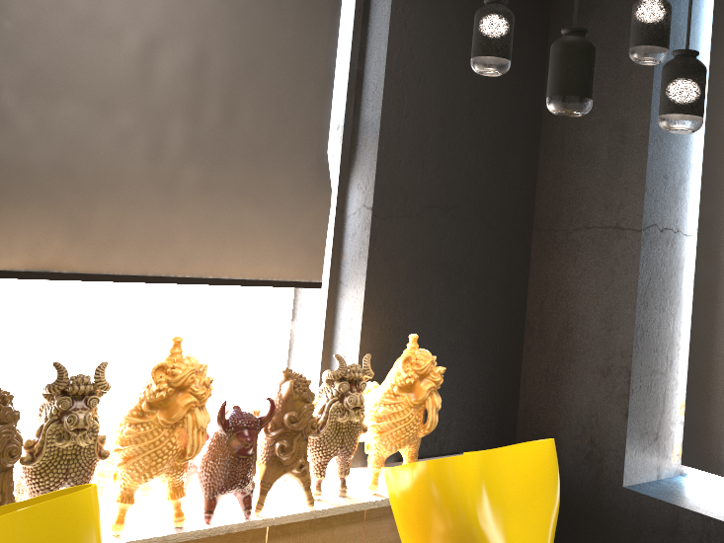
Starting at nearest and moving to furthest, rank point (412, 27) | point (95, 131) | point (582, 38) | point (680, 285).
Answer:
point (582, 38), point (95, 131), point (412, 27), point (680, 285)

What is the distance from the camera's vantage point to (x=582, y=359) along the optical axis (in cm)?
439

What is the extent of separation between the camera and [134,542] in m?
2.97

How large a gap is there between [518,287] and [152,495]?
212cm

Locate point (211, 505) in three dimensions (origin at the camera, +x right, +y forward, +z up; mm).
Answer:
(-520, 3175, -810)

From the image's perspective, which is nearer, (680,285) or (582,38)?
(582,38)

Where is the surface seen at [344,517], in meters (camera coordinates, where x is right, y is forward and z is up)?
(-0.07, 3.55, -0.96)

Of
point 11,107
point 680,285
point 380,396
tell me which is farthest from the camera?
point 680,285

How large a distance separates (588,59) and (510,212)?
2.33 metres

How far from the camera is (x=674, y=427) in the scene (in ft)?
14.5

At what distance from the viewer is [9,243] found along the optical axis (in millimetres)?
3241

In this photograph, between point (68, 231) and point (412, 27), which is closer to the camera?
point (68, 231)

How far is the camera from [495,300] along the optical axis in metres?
4.53

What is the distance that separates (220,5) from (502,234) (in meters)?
1.85

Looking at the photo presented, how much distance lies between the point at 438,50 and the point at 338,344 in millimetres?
1477

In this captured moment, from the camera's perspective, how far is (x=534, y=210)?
4.66 metres

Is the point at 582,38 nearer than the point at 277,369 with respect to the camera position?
Yes

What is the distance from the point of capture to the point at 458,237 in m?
4.33

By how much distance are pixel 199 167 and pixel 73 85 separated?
0.61 metres

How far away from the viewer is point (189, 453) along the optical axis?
301cm

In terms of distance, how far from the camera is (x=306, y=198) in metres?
4.01

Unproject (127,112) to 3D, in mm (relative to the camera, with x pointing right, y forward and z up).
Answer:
(-929, 3465, 634)

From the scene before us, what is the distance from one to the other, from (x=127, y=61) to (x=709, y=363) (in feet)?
10.0
